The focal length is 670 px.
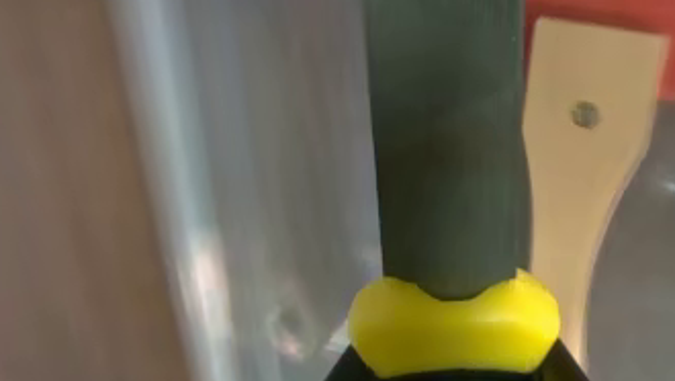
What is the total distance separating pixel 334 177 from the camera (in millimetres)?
247

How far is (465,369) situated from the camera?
7.8cm

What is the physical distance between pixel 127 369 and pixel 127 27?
0.170m

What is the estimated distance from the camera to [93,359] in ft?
1.170

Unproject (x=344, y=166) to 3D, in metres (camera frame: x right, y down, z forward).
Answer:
(0.004, -0.009, 0.244)

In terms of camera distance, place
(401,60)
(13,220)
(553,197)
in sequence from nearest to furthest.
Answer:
(401,60) < (553,197) < (13,220)

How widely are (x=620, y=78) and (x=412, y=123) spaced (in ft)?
0.386

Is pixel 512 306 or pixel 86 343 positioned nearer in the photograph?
pixel 512 306

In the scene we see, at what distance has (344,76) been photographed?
0.750 feet

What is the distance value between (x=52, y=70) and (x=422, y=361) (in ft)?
0.836

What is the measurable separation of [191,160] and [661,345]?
188 millimetres

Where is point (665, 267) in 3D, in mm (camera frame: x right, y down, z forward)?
(106, 25, 202)

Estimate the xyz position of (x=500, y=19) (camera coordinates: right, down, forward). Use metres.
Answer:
(0.016, -0.017, 0.064)

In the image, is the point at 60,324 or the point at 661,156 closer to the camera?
the point at 661,156

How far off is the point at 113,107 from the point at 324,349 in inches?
5.07

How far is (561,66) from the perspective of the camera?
174 mm

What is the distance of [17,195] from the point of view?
33.2cm

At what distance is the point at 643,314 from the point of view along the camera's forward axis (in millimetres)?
212

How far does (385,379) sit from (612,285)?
0.523 feet

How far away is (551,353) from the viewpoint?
0.081m

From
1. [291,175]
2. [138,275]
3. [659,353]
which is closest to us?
[659,353]

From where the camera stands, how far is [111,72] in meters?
0.277

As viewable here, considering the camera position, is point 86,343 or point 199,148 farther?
point 86,343
